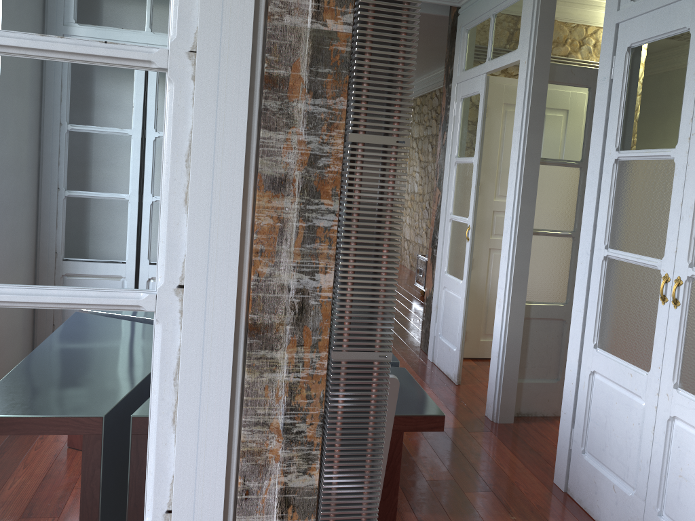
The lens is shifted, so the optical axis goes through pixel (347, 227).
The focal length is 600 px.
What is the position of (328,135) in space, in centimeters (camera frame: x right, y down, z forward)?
(-3, -17, 109)

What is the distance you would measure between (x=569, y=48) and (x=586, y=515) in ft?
11.7

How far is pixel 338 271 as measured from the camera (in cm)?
112

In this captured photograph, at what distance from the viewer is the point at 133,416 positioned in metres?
1.11

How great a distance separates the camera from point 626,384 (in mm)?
2476

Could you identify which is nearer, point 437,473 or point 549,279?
point 437,473

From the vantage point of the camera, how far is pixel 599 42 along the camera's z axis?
4890 millimetres

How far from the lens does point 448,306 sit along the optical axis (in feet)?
14.9

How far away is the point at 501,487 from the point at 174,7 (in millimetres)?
2645

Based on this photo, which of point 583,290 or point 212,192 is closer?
point 212,192

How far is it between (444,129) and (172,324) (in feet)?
13.2

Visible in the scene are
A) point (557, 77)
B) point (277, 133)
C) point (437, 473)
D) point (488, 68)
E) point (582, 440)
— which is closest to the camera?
point (277, 133)

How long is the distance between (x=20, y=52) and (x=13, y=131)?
133mm

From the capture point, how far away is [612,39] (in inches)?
106

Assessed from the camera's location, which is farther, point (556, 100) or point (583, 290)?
point (556, 100)

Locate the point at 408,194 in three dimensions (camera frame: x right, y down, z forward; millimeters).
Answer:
(1020, -541, 9980)

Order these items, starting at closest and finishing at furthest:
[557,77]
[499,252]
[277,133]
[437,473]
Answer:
[277,133] < [437,473] < [557,77] < [499,252]

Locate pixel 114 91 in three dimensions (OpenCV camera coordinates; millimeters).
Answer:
(-406, -235, 1048)

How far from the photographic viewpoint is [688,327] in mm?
2182

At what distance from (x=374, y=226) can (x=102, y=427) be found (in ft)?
2.04

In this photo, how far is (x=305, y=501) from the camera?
3.76ft

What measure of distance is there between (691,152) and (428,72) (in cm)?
679

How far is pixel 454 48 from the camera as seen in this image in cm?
474
